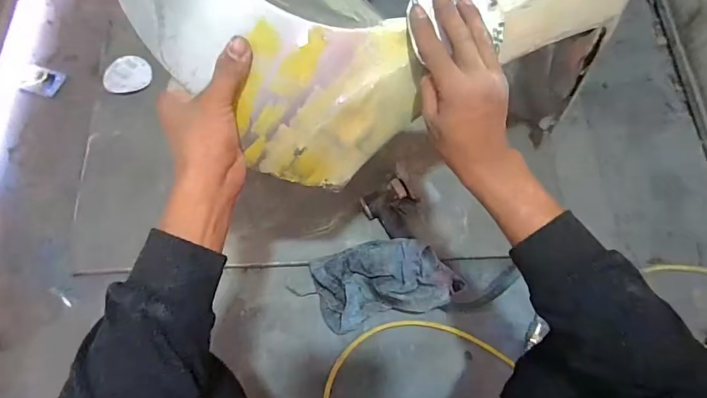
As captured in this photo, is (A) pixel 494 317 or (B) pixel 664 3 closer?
(A) pixel 494 317

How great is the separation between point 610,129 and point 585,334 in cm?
65.4

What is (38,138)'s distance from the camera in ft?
2.628

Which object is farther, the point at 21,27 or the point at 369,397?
the point at 21,27

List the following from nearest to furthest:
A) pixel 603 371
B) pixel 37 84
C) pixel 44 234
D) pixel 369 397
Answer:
pixel 603 371 < pixel 369 397 < pixel 44 234 < pixel 37 84

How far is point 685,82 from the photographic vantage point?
895 millimetres

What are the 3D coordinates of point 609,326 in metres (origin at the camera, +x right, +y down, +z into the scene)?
(0.213, 0.106, 0.341)

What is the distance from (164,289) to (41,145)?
713mm

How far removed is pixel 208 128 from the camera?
319 mm

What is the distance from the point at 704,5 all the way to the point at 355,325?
3.180 feet

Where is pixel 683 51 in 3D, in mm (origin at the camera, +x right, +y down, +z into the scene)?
(726, -324, 903)

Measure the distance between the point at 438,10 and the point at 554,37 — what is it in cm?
17.9

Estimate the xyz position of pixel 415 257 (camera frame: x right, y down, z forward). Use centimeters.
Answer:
(9.7, 9.2, 64.2)

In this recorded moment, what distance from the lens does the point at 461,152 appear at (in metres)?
0.370

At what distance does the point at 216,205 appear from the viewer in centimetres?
32.2

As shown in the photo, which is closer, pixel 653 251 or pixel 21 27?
pixel 653 251

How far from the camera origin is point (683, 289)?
2.459 feet

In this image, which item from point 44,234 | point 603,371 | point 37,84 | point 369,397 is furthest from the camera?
point 37,84

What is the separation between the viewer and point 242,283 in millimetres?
717

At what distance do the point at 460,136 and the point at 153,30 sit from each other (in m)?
0.276

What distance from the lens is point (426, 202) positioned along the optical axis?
0.750 meters

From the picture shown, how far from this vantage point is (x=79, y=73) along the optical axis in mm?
869

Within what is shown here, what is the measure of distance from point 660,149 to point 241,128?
2.930 ft
